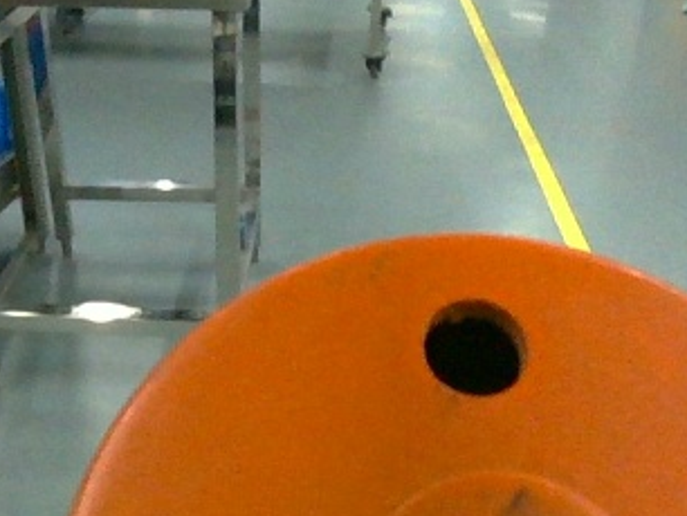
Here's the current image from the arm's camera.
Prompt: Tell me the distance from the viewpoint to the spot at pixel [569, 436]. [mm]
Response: 80 mm

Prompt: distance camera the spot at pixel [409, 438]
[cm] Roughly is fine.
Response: 8 cm

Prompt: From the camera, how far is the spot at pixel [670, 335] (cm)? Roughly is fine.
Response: 8 cm

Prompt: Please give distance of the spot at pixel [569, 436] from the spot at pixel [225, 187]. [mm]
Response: 1430 mm

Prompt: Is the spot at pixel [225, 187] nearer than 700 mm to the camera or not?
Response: no

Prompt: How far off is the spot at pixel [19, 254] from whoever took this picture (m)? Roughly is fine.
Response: 2.06 m

